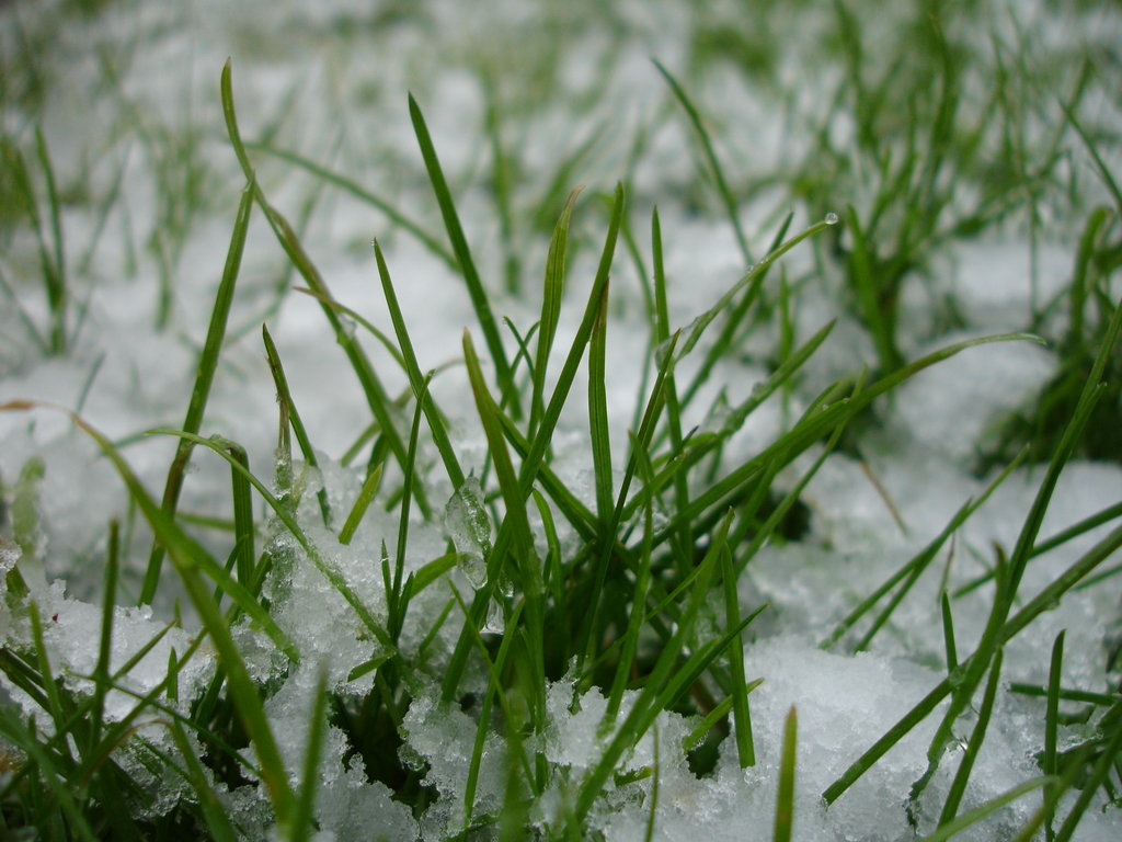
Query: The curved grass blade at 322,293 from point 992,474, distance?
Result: Straight line: 115 mm.
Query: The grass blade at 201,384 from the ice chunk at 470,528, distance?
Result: Straight line: 39 mm.
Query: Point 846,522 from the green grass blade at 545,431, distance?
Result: Straight line: 71 mm.
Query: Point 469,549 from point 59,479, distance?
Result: Straight line: 81 mm.
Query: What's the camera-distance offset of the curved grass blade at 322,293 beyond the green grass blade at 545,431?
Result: 21 mm more distance.
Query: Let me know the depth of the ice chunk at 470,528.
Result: Roughly 108 mm.
